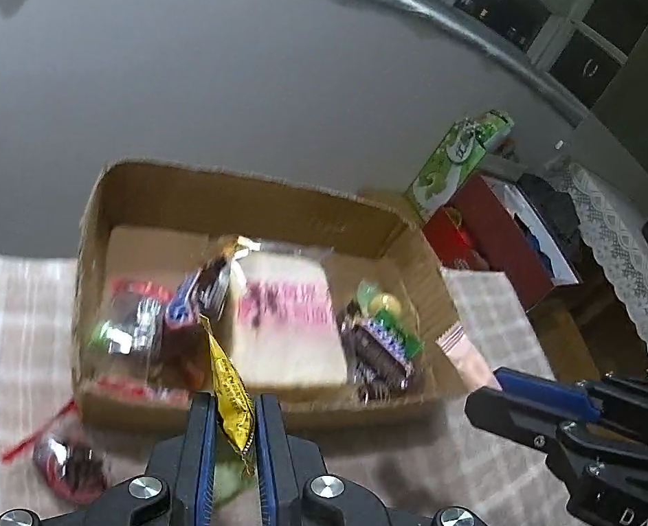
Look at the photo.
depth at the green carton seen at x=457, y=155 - 92.0 centimetres.
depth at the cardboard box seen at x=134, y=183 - 27.2 centimetres.
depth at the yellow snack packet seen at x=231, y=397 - 11.5 centimetres.
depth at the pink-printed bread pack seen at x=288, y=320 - 27.0 centimetres.
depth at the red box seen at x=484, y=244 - 88.2 centimetres.
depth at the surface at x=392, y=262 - 38.9 centimetres.
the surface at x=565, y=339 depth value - 105.1 centimetres.
